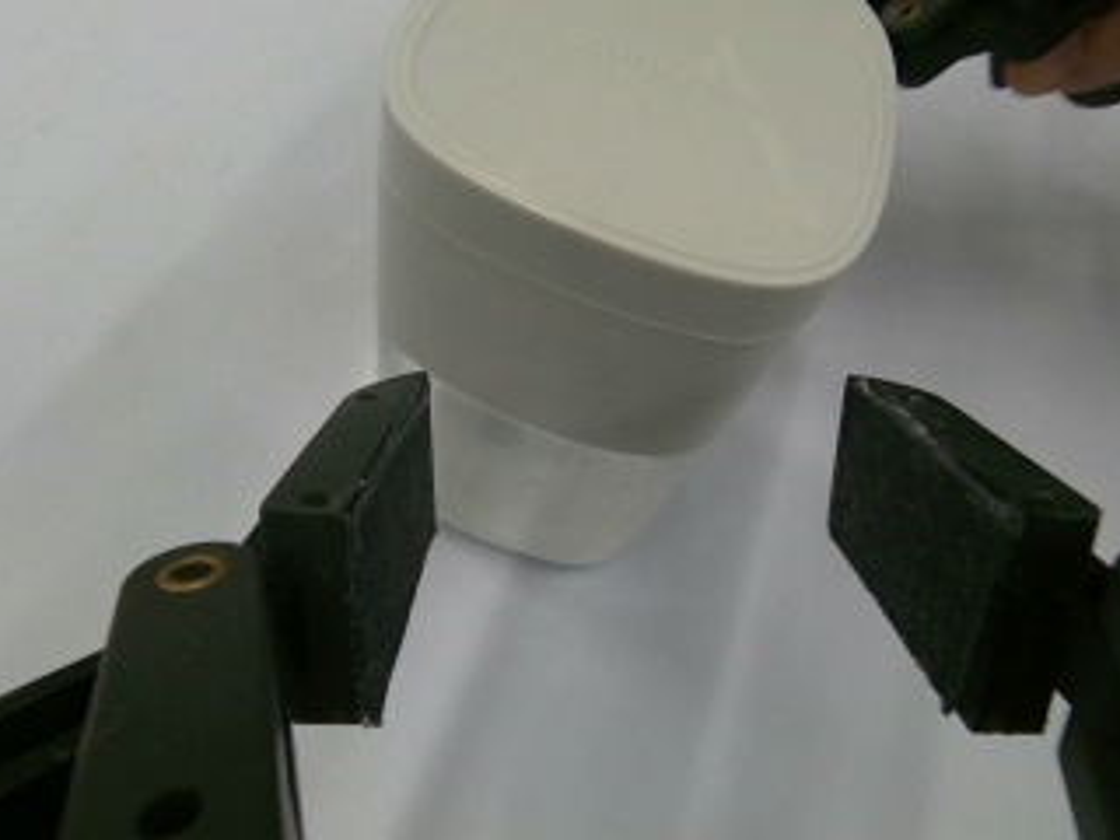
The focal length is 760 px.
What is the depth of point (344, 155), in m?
0.246
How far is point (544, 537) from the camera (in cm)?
17.4
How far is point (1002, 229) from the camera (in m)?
0.291
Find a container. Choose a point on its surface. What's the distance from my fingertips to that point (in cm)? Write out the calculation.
Where the fingertips would meet: pixel (627, 433), depth ≈ 11.2 cm
Container: pixel (635, 145), depth ≈ 10.6 cm
Ahead = object depth − fingertip depth = 10.6 − 11.2 = -0.6 cm
Right of the fingertips ≈ 0.1 cm
Down from the fingertips ≈ -4.0 cm
Distance = √(ahead² + right² + down²) = √((-0.6)² + 0.1² + (-4.0)²) = 4.0 cm
